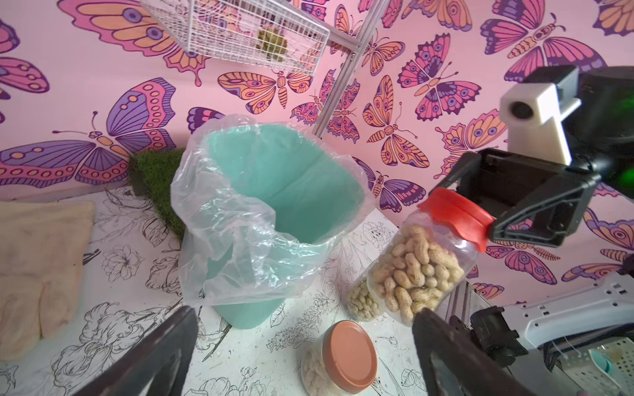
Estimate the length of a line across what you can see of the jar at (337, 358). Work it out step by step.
True size ≈ 12.2 cm
Endpoints: (301, 360), (376, 356)
Apparent size = √((376 - 301)² + (360 - 356)²) = 75 px
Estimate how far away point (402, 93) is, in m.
0.75
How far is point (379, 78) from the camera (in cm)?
78.0
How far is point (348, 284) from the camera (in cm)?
55.3
